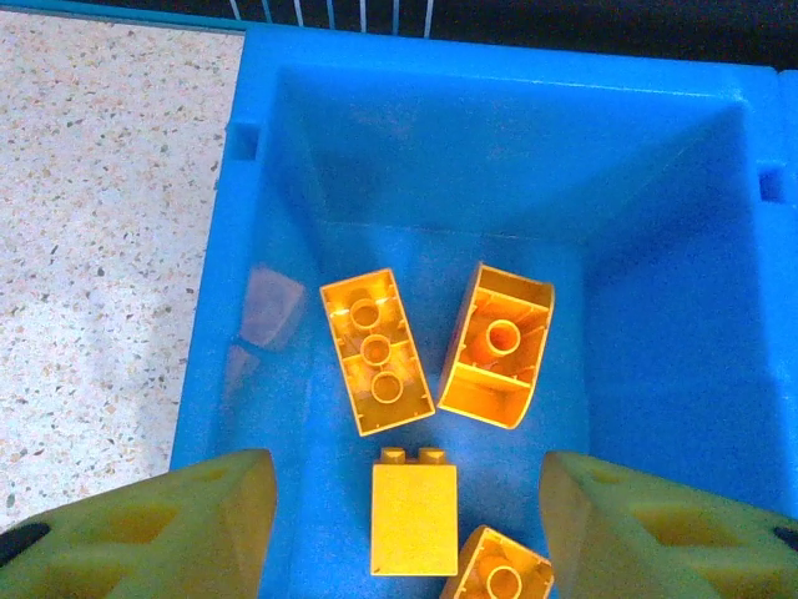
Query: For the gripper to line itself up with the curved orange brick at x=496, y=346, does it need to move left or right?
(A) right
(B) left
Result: A
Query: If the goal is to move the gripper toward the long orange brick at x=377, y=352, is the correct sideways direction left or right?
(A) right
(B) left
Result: B
